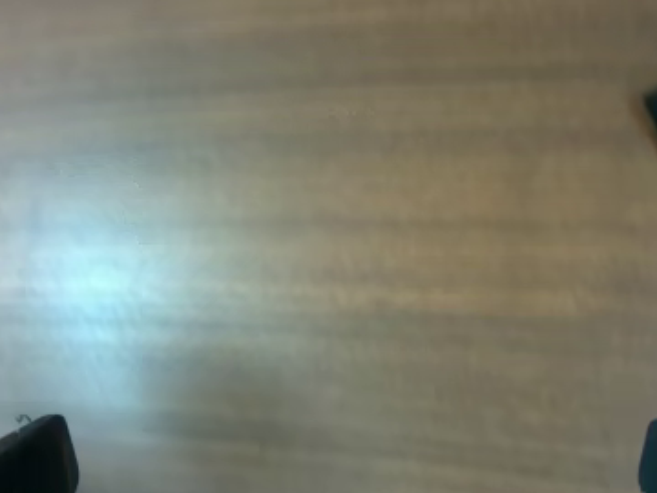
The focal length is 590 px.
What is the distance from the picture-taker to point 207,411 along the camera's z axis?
36.0 cm

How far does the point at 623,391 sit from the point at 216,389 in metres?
0.23

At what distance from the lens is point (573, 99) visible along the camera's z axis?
0.36 metres

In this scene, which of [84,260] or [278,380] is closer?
[278,380]

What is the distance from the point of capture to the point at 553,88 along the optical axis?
363mm

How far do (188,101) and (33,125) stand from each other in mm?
126

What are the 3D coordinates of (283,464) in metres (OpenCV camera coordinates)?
(-0.024, 0.123, 0.340)

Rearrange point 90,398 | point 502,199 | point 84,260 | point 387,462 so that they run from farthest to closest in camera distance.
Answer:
point 84,260
point 90,398
point 502,199
point 387,462

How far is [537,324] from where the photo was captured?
0.33 meters

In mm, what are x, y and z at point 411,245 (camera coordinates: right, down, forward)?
(51, -1, 357)

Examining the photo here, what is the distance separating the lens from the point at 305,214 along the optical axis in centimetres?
38.1

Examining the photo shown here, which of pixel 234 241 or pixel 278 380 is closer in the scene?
pixel 278 380

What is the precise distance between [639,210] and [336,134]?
193 millimetres

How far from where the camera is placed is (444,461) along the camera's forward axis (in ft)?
1.04

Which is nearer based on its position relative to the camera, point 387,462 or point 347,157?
point 387,462

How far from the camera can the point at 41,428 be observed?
90 mm

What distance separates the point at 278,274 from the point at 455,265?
10.9 cm

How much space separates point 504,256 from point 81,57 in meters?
0.35

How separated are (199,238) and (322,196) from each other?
0.09 meters

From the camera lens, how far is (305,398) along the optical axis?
34.7cm

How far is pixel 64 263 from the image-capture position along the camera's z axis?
1.359 feet

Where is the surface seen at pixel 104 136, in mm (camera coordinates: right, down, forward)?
(-161, -80, 438)

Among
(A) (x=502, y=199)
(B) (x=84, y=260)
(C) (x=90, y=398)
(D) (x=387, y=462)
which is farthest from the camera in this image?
(B) (x=84, y=260)
